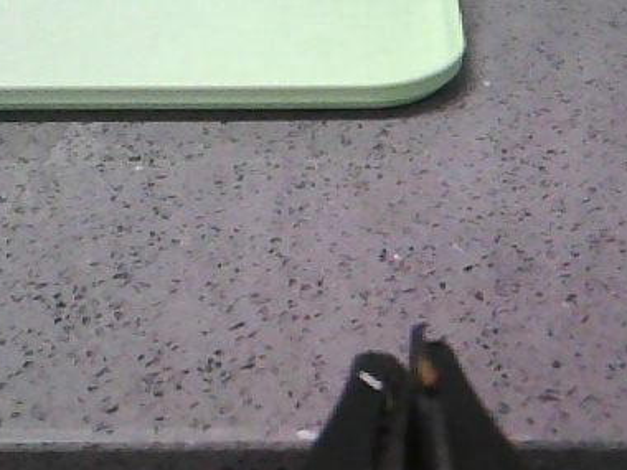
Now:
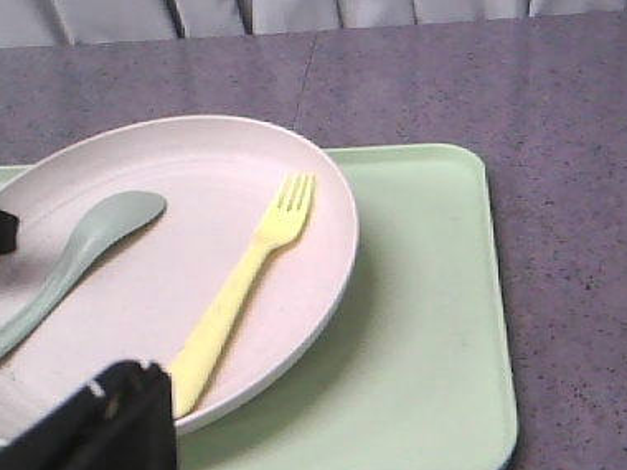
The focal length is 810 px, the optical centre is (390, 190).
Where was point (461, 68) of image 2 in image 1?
out of view
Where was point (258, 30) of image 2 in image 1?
out of view
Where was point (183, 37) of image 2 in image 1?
out of view
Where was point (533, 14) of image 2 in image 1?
out of view
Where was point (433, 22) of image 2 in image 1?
out of view
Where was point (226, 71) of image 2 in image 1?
out of view
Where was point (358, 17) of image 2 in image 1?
out of view
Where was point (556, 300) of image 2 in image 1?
out of view
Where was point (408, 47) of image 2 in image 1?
out of view
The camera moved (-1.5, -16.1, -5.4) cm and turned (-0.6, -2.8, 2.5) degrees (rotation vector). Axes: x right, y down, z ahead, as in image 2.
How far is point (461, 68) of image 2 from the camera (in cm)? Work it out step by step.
Match in image 1: out of view, so can't triangulate
Depth by eye ≈ 66.9 cm
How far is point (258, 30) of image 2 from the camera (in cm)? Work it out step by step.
Match in image 1: out of view, so can't triangulate
Depth by eye ≈ 76.5 cm
